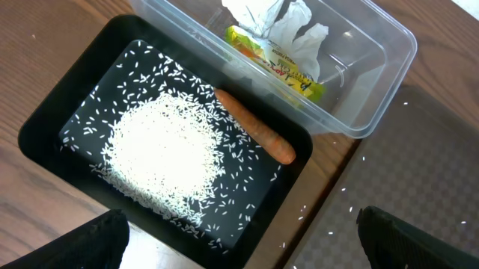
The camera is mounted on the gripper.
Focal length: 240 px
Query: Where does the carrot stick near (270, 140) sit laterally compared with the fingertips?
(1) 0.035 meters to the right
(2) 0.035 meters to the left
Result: (1) 0.035 meters to the right
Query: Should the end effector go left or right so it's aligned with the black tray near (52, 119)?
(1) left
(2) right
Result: (1) left
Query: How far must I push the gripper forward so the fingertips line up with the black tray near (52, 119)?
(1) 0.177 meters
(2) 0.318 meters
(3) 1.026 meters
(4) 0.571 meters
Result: (1) 0.177 meters
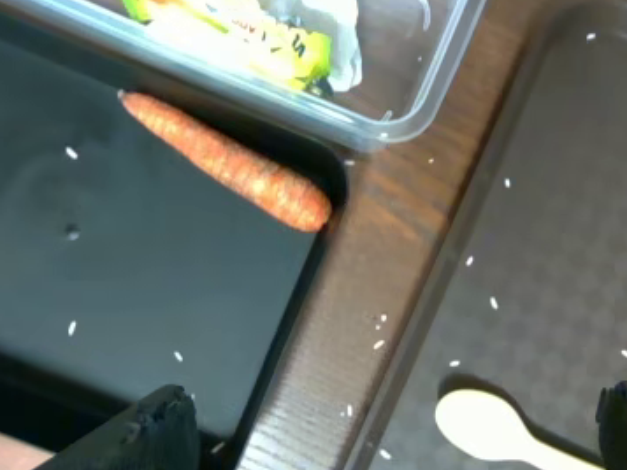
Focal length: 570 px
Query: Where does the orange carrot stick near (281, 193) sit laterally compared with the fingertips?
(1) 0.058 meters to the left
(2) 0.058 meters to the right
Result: (1) 0.058 meters to the left
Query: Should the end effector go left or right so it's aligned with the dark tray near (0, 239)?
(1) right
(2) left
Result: (2) left
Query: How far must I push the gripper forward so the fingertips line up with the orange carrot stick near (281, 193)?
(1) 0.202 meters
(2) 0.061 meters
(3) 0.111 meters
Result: (1) 0.202 meters
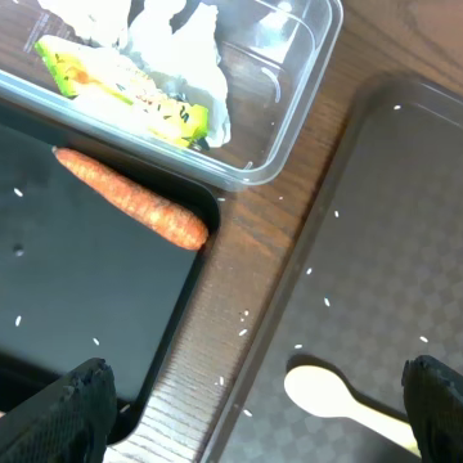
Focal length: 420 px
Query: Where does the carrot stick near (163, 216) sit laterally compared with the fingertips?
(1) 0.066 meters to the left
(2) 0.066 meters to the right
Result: (1) 0.066 meters to the left
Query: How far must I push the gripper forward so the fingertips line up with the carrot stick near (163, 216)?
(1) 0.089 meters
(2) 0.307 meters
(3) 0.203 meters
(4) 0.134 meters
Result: (3) 0.203 meters
